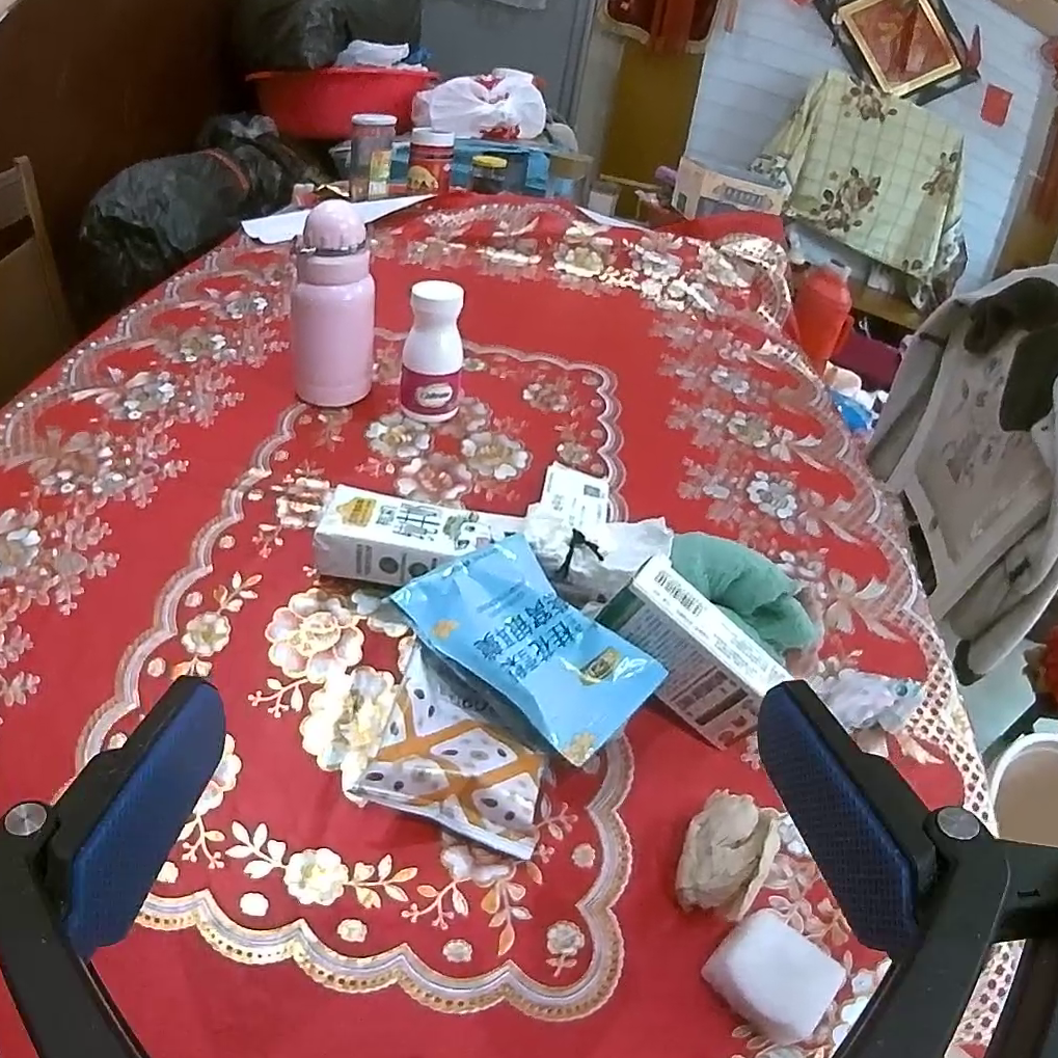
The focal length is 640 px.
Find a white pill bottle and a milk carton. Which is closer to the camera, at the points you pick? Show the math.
White pill bottle: pixel (434, 354), depth ≈ 48.0 cm
Milk carton: pixel (398, 546), depth ≈ 35.3 cm
Compare the depths: 35.3 < 48.0
Answer: milk carton
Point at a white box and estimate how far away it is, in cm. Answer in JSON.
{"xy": [699, 666], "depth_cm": 29.7}
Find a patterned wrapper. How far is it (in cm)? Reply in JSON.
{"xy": [450, 764], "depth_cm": 25.3}
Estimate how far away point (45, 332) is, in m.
0.823
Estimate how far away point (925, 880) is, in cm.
5.7
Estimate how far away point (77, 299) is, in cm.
86.5
